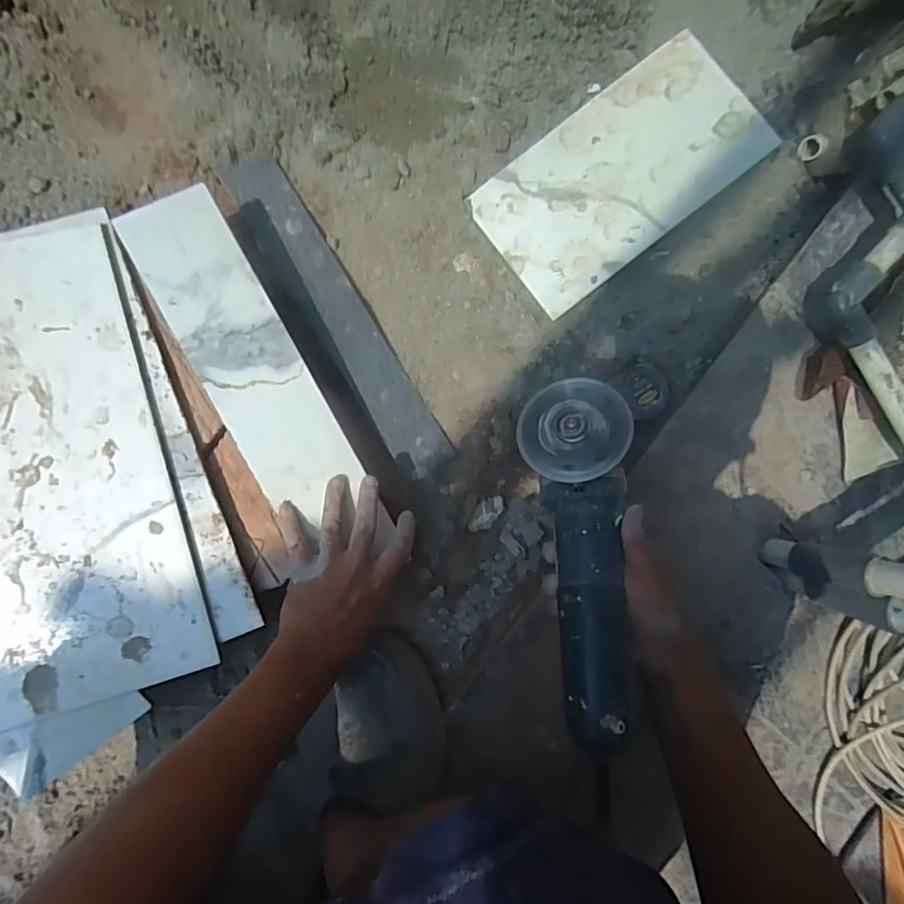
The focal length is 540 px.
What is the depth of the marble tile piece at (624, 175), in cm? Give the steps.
Edge pixels: (507, 264), (736, 84)
Actual size ≈ 31.4 cm
Apparent size = √((736 - 507)² + (264 - 84)²) = 291 px
Distance = focal length × actual size / apparent size = 540 × 31.4 / 291 = 58.3 cm
